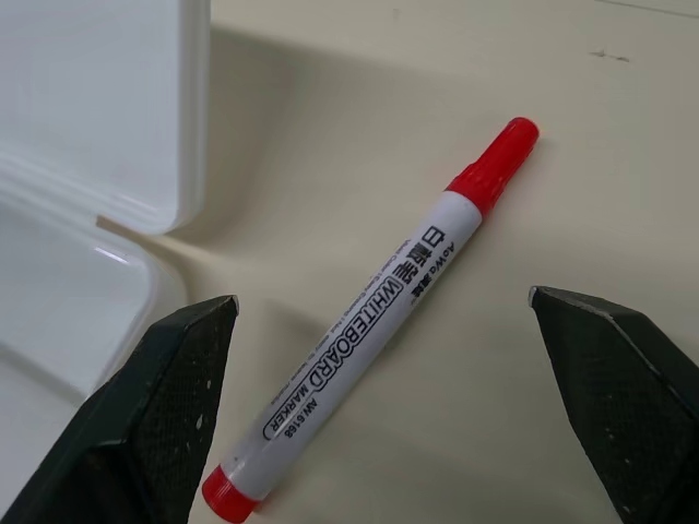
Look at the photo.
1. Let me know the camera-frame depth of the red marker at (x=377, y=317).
Roughly 116 millimetres.
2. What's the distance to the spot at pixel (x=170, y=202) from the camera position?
Its depth is about 126 millimetres.
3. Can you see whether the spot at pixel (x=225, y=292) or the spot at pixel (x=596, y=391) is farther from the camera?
the spot at pixel (x=225, y=292)
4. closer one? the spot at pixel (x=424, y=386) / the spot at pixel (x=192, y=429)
The spot at pixel (x=192, y=429).
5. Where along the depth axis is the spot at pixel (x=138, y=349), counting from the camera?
Depth: 68 millimetres.
